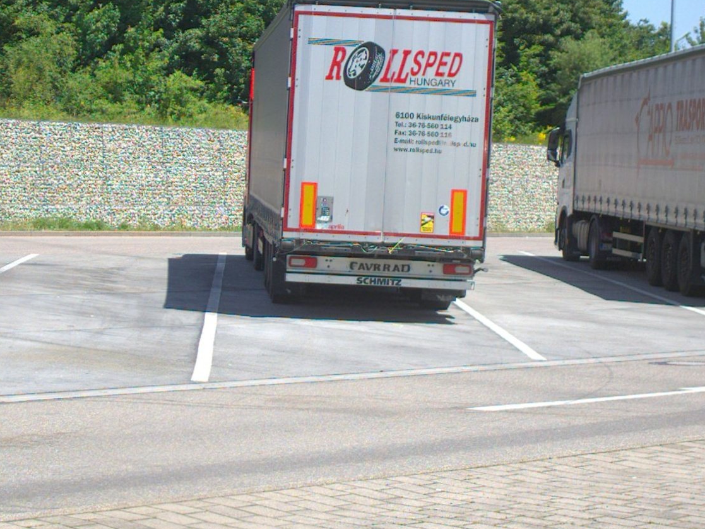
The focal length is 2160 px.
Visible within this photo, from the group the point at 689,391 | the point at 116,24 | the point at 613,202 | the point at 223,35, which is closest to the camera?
the point at 689,391

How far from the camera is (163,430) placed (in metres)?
14.7

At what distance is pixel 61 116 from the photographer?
53323 mm

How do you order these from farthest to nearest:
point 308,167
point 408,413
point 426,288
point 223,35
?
point 223,35
point 426,288
point 308,167
point 408,413

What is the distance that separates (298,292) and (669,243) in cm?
1106

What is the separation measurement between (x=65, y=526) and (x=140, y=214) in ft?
146

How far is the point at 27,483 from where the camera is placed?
37.6 feet

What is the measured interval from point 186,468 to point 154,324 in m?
12.7

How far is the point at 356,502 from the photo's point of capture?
1005cm

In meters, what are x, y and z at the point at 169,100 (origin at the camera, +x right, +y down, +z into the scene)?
(-4.92, -4.39, 58.02)

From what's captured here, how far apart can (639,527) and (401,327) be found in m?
16.1

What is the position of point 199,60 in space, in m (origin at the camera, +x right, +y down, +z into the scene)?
(-4.20, -5.56, 59.26)

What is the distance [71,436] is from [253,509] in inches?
180

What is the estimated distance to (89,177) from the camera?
52.1 m

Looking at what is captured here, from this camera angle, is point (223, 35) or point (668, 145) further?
point (223, 35)

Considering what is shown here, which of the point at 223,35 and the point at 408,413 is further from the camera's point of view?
the point at 223,35

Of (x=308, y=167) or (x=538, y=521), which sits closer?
(x=538, y=521)

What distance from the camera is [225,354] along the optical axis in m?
21.6

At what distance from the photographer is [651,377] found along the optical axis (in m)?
20.3

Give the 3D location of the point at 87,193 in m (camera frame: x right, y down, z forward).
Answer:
(-6.40, -1.70, 52.01)

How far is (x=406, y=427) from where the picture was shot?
49.1 ft

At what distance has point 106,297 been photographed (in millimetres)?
28625

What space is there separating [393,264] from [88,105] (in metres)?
29.6
